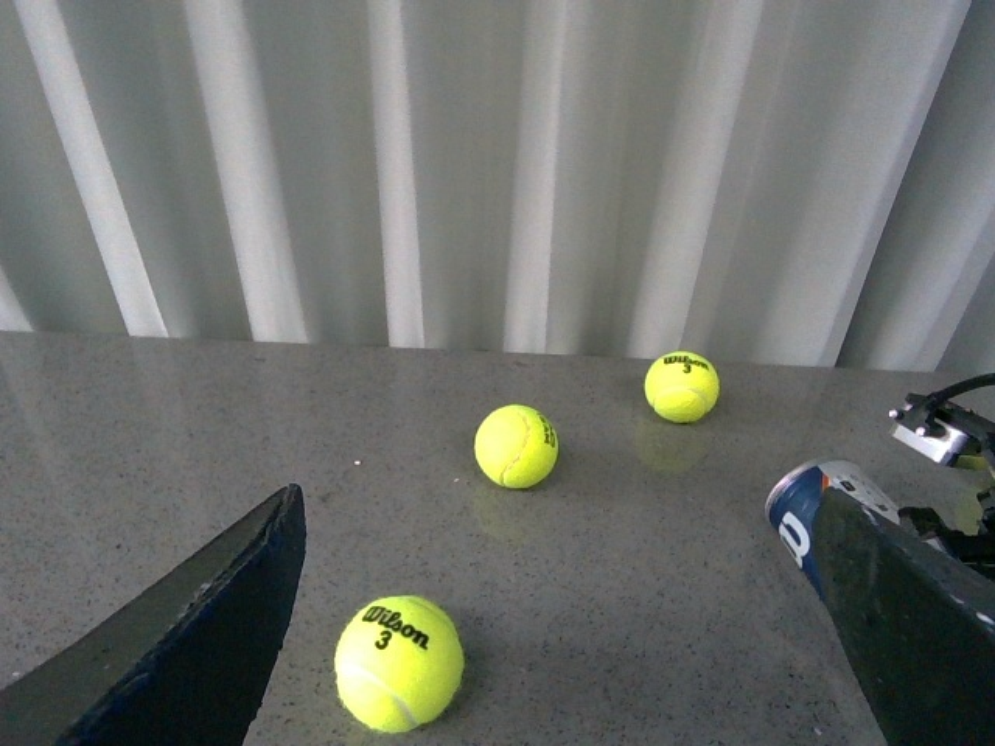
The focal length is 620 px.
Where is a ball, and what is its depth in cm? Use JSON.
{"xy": [400, 664], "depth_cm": 31.0}
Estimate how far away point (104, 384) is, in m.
0.61
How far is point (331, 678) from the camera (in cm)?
35.9
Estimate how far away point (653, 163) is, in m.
0.60
